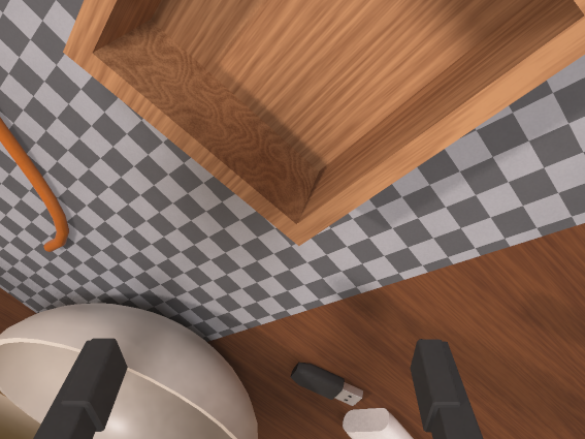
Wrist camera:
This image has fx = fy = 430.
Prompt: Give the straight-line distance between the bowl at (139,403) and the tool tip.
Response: The gap is 215 mm.

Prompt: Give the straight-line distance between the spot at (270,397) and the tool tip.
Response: The gap is 166 mm.

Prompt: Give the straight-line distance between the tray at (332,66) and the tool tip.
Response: The gap is 81 mm.

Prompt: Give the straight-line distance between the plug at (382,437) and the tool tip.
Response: The gap is 149 mm.

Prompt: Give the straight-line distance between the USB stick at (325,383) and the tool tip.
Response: The gap is 117 mm.

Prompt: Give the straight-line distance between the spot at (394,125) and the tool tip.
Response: The gap is 71 mm.

